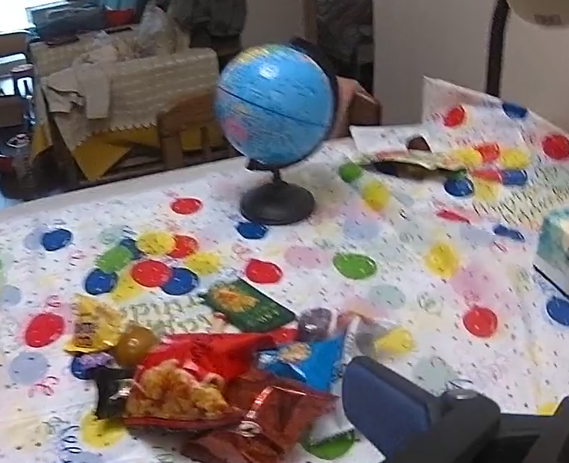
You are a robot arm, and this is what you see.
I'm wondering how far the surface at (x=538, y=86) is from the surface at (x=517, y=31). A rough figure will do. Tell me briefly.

Approximately 110 mm.

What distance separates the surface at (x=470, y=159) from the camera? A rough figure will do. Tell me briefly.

796 mm.

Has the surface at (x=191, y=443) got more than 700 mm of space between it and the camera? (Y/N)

N

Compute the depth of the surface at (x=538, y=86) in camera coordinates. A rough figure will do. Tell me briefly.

About 941 mm.

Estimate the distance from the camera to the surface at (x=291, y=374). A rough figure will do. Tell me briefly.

Approximately 425 mm.

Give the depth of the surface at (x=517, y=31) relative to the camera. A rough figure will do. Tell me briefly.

Roughly 946 mm from the viewpoint.

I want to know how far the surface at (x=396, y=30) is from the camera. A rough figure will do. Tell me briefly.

1307 mm.

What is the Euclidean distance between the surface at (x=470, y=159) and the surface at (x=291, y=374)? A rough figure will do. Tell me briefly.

Looks like 508 mm.

